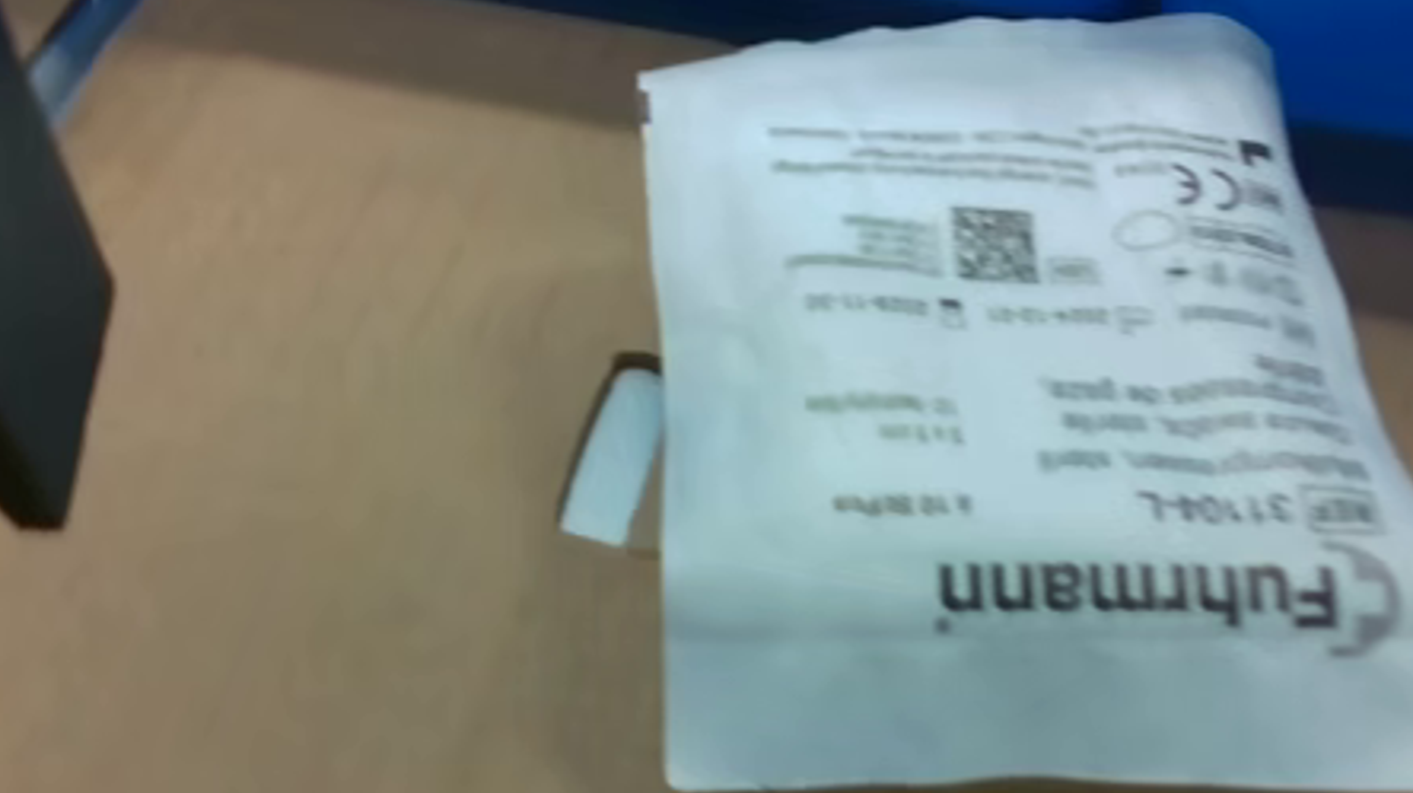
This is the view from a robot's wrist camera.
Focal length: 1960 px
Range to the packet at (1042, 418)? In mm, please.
178 mm
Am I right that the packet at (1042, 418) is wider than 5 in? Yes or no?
no
